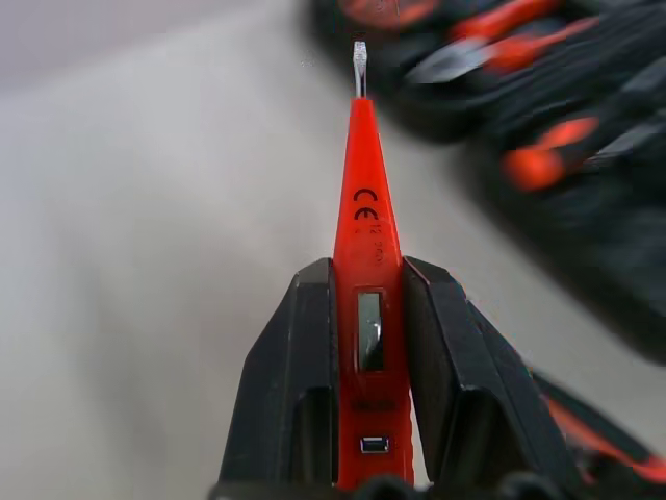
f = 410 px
The spot at (458,309) has a depth from the camera of 7 centimetres.
The spot at (478,367) sits 6 centimetres from the camera.
The spot at (607,43) sits 23 centimetres from the camera.
Between the spot at (283,227) and the spot at (349,277), the lens is nearest to the spot at (349,277).
The distance between the camera and the spot at (306,38) comes out to 23 centimetres.
